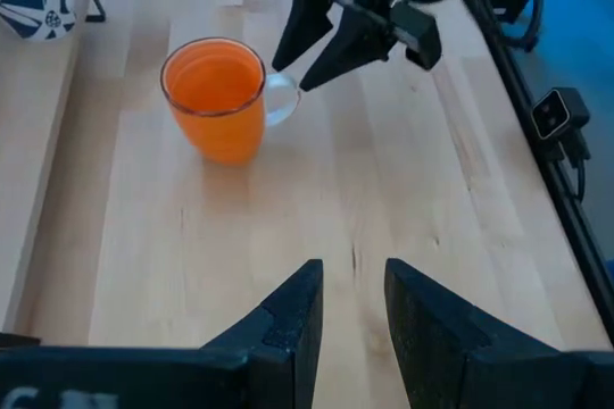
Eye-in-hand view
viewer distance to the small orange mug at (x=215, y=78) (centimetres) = 34.8
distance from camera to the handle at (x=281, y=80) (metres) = 0.377
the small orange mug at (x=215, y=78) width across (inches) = 3.9
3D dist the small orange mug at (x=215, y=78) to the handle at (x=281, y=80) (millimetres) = 67
